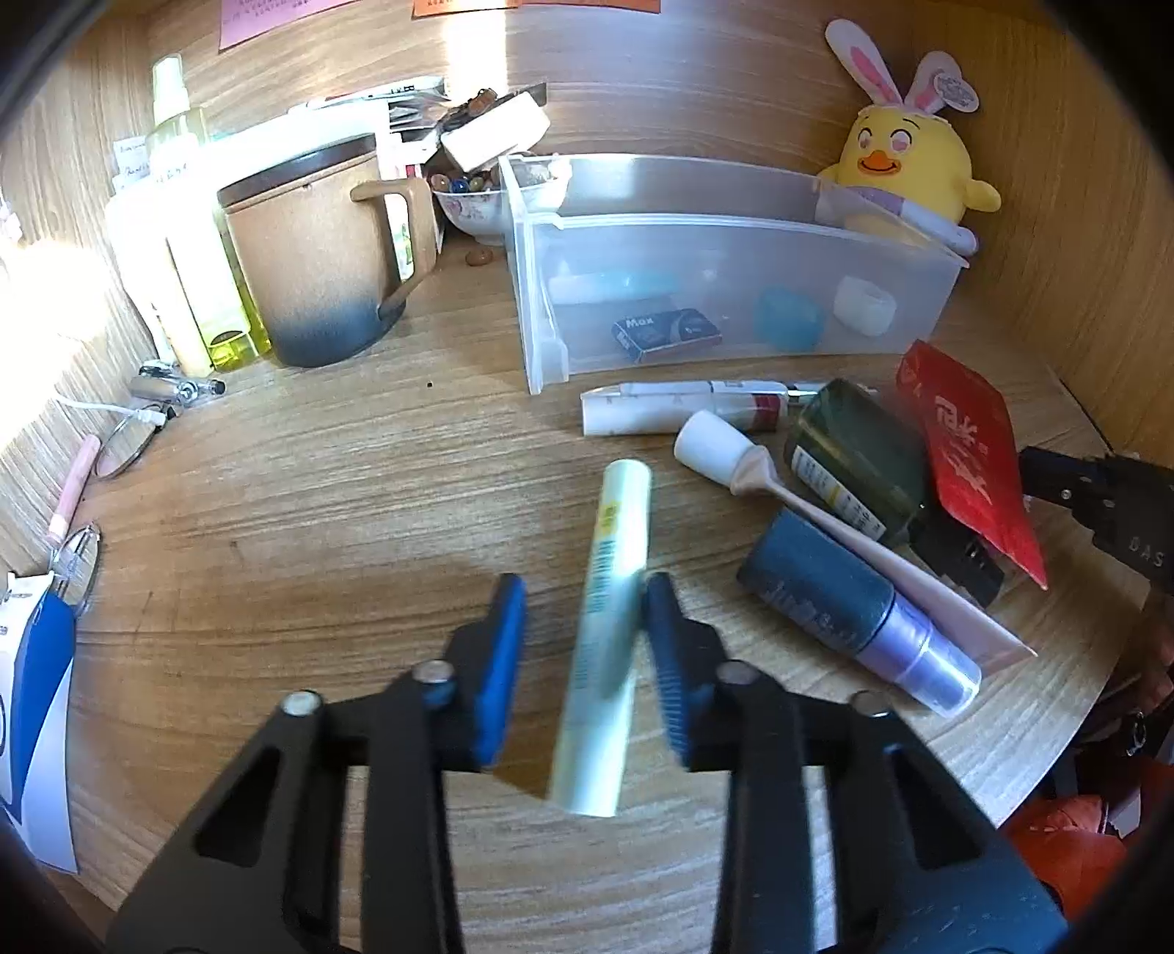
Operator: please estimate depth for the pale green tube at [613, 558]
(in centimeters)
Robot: Looks like 12 cm.
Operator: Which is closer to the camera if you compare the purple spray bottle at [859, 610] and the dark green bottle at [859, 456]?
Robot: Looks like the purple spray bottle.
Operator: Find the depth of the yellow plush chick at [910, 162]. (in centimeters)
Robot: 25 cm.
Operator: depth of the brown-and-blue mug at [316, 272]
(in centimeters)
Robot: Roughly 17 cm.
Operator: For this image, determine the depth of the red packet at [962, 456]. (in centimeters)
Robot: Depth: 11 cm.
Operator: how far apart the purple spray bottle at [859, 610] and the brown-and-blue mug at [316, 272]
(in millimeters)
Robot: I get 251 mm.
